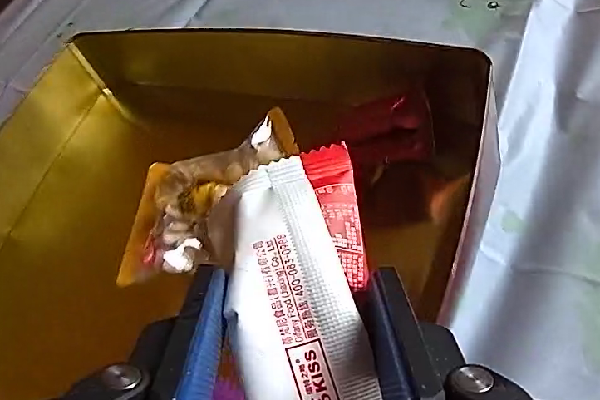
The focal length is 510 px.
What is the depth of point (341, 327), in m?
0.110
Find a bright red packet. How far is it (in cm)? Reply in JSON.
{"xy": [327, 167], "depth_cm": 13.5}
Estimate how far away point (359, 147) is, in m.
0.220
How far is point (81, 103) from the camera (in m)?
0.343
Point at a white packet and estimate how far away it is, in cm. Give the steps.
Pixel: (295, 325)
Edge pixels: (231, 341), (358, 313)
Span in the image = √((358 − 231)² + (341 − 313)²) = 130 px
True span ≈ 3.0 cm
Depth = focal length × true span / span in the image = 510 × 3.0 / 130 = 11.8 cm
